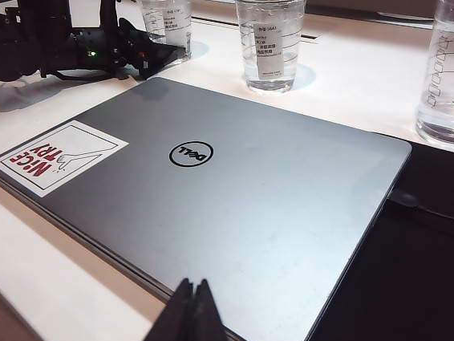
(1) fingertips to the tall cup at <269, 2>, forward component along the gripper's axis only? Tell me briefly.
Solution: 36.1 cm forward.
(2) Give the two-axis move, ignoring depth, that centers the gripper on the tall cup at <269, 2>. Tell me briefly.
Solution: About 4.4 cm right and 1.4 cm up.
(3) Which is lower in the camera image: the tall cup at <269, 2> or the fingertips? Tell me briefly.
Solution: The fingertips are lower in the camera image.
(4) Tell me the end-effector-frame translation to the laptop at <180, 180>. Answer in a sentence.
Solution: Go 3.6 cm left, 9.4 cm down and 18.1 cm forward.
